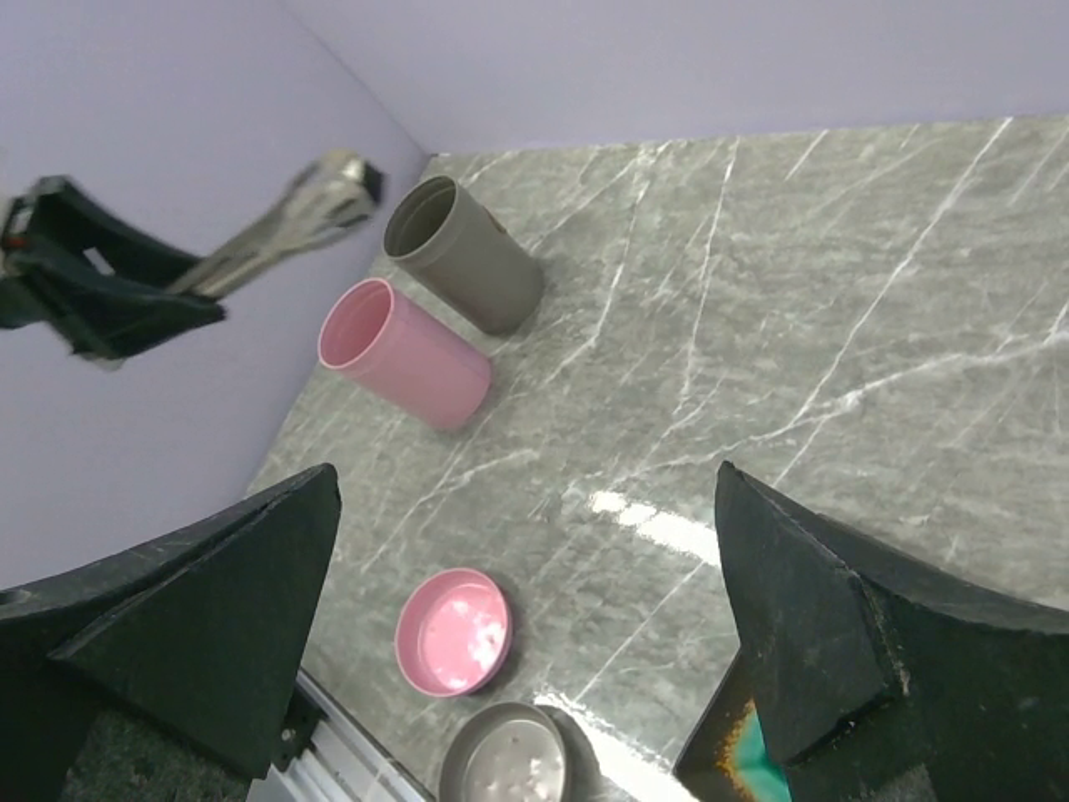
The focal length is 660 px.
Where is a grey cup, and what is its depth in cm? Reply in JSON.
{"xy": [460, 251], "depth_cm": 66.9}
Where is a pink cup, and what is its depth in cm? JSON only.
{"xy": [401, 355], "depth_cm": 64.1}
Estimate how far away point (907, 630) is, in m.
0.068
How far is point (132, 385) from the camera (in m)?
0.828
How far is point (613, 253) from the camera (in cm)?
72.1
